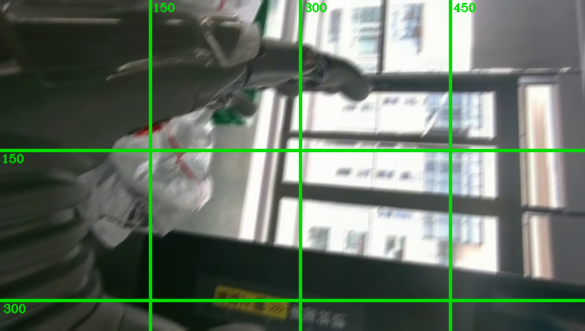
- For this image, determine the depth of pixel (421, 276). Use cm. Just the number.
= 29.5
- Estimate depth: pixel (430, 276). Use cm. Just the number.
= 29.4
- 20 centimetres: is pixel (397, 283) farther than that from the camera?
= yes
